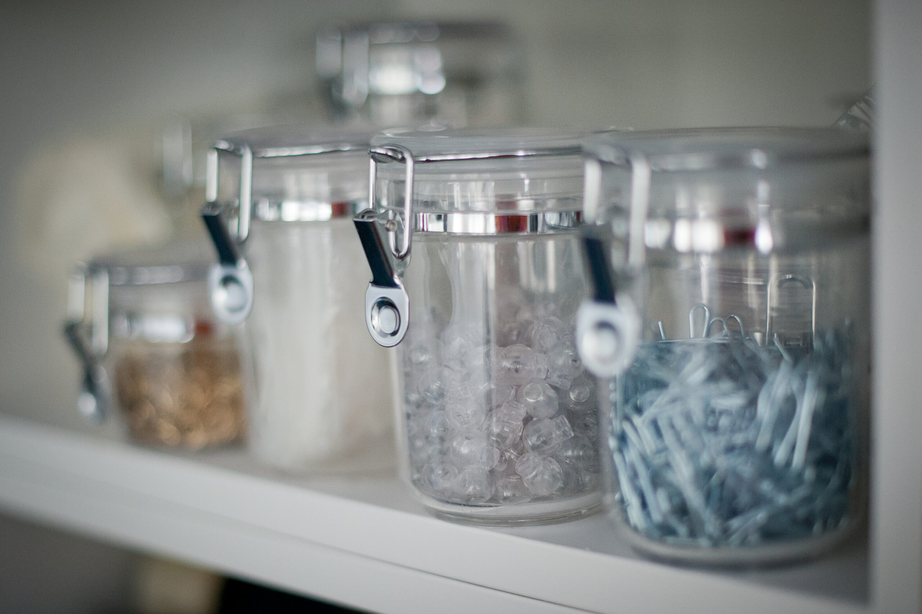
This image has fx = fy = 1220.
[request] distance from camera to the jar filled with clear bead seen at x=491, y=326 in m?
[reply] Roughly 0.410 meters from the viewpoint.
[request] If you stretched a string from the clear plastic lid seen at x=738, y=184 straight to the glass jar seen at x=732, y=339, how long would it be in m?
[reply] My estimate is 0.049 meters.
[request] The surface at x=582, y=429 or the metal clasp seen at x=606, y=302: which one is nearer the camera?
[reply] It looks like the metal clasp seen at x=606, y=302 is nearer.
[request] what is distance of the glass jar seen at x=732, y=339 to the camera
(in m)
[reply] Looks like 0.374 meters.
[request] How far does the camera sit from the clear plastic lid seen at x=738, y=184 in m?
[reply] I'd say 0.358 meters.
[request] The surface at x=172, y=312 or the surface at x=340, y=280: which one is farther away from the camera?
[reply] The surface at x=172, y=312 is more distant.
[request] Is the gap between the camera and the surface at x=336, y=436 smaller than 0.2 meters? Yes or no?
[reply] No
